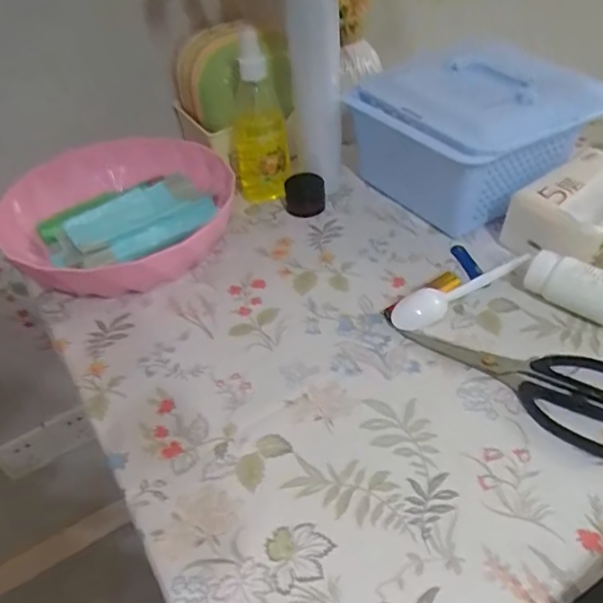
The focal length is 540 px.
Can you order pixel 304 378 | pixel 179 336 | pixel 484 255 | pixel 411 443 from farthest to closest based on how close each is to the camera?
1. pixel 484 255
2. pixel 179 336
3. pixel 304 378
4. pixel 411 443

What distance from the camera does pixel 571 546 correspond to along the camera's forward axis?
0.334m

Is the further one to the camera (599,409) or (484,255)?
(484,255)

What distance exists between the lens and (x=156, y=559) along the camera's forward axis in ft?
1.129

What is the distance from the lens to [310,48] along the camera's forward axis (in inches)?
20.86

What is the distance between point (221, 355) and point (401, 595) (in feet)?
0.759

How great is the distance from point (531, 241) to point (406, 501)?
0.928ft

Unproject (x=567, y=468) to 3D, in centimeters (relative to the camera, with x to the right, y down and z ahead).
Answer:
(18.1, 11.4, 36.9)

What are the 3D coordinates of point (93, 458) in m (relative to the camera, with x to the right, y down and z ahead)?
(-0.359, 0.272, 0.938)

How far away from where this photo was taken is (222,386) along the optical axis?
17.34 inches

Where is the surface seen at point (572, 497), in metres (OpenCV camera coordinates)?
(0.177, 0.128, 0.354)

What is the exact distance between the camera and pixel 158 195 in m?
0.570

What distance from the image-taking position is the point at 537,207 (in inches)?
19.35

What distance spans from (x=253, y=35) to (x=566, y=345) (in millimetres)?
400

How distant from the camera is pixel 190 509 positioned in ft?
1.201

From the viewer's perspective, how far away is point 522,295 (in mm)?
492

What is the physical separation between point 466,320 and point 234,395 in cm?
21.1

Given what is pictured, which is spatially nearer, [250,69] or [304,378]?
[304,378]

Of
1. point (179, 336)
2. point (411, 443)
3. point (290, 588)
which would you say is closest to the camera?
point (290, 588)

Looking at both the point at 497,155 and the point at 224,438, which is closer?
the point at 224,438

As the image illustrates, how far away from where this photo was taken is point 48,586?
1016 millimetres

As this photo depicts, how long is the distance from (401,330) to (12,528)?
840 millimetres

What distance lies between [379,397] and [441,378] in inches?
2.11
